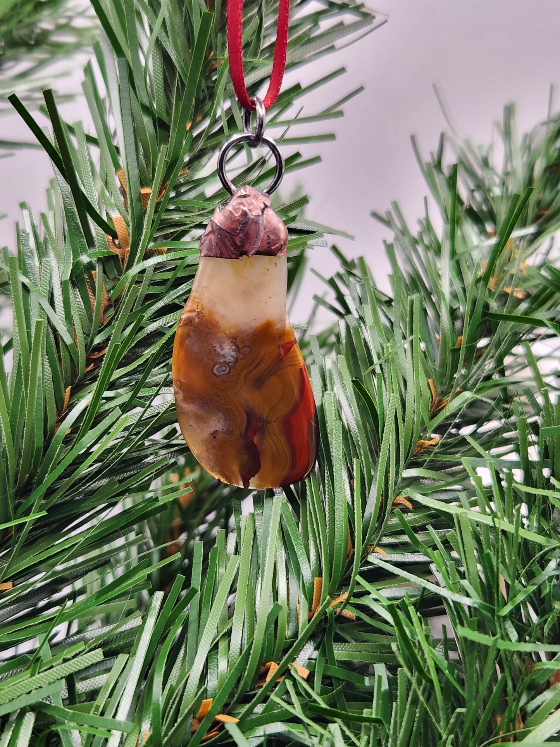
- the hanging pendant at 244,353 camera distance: 15.1 centimetres
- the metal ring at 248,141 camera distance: 15.5 centimetres
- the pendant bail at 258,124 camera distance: 15.3 centimetres
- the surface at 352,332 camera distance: 15.7 centimetres
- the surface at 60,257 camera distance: 14.0 centimetres
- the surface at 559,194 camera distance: 16.8 centimetres
